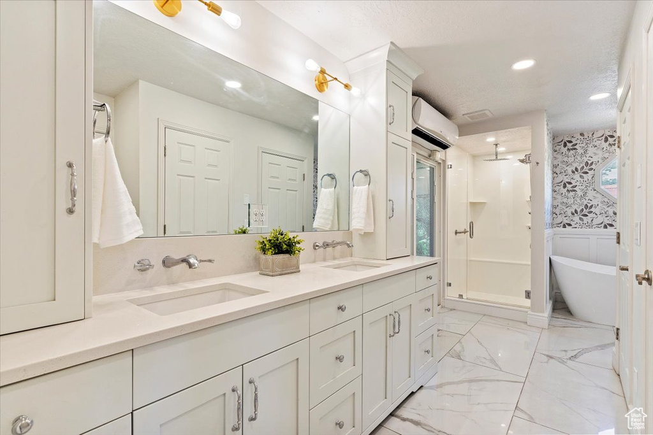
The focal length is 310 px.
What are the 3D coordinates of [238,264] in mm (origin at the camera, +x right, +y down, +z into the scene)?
(-477, 257, 1686)

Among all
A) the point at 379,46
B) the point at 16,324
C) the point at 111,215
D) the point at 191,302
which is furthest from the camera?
the point at 379,46

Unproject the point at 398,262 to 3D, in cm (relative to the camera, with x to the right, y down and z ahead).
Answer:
(52, 32, 222)

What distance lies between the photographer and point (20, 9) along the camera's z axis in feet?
2.66

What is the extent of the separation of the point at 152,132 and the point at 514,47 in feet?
7.93

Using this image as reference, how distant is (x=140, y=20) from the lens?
1340 mm

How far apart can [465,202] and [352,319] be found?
3.81 metres

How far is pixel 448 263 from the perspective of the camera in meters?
4.27

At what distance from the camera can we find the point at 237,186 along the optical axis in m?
1.70

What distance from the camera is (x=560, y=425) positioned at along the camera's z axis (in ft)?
5.88

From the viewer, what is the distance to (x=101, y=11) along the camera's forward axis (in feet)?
4.04

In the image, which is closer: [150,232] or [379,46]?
[150,232]

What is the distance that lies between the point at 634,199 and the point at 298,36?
2.19 m

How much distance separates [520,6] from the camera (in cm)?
179

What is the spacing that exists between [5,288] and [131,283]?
0.51 m

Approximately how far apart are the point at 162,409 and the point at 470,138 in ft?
14.0

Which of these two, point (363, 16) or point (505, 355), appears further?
point (505, 355)

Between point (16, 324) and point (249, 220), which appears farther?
point (249, 220)

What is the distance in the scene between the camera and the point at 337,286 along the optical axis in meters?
1.41

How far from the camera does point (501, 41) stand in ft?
7.02

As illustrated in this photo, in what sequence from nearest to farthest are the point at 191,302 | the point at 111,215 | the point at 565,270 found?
the point at 111,215 → the point at 191,302 → the point at 565,270

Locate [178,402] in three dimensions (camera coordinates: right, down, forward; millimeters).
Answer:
(-416, 519, 869)

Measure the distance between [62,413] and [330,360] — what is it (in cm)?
95
